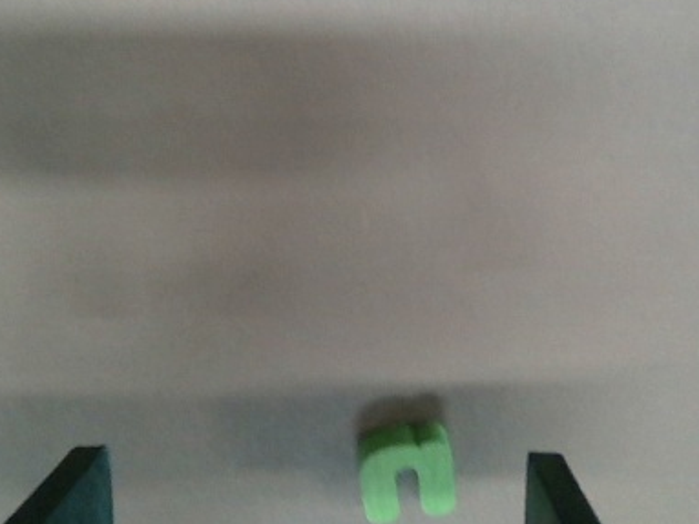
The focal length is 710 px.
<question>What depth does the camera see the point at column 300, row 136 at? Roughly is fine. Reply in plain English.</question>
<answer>The distance from the camera to the point at column 300, row 136 comes out to 0.15 m.</answer>
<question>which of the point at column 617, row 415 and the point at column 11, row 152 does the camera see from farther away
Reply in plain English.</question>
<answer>Between the point at column 617, row 415 and the point at column 11, row 152, the greater distance from the camera belongs to the point at column 617, row 415.</answer>
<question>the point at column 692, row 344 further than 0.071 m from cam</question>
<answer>Yes.</answer>
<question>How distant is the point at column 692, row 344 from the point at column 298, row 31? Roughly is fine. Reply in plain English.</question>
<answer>Taking depth into account, the point at column 298, row 31 and the point at column 692, row 344 are 0.12 m apart.</answer>
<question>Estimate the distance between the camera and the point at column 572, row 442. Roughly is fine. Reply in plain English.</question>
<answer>From the viewpoint of this photo, the point at column 572, row 442 is 0.19 m away.</answer>
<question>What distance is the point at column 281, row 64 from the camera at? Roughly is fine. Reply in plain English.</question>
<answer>Seen from the camera, the point at column 281, row 64 lies at a depth of 0.14 m.</answer>
